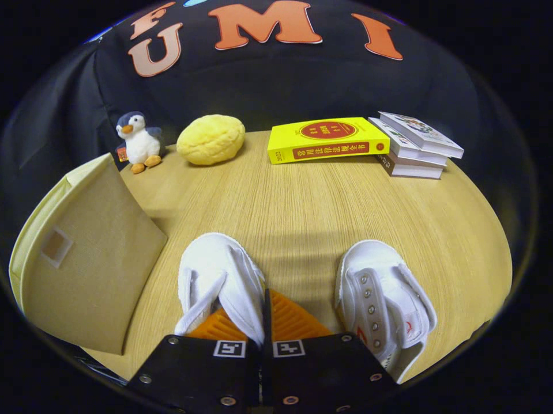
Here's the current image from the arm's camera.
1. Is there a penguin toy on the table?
Yes, at the back left.
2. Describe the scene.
A gripper reaches over a wooden table holding a pair of white shoes, a plush penguin, a yellow plush object, some books and a beige box-like object. Behind the table is a dark cloth with large letters on it.
3. Depth of the wooden table at pixel (x=299, y=207) from the viewer (m)?
roughly 0.293 m
4. Quick one: the surface at (x=218, y=76) or the yellow bun-shaped cushion at pixel (x=211, y=139), which is farther out from the camera?
the surface at (x=218, y=76)
5. distance camera the small plush penguin at pixel (x=138, y=143)
[m]
roughly 0.418 m
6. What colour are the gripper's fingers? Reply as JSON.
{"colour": "orange"}
7. How much distance separates the camera from the yellow book at pixel (x=325, y=139) (m)?
roughly 0.363 m
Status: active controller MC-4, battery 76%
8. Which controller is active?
MC-4
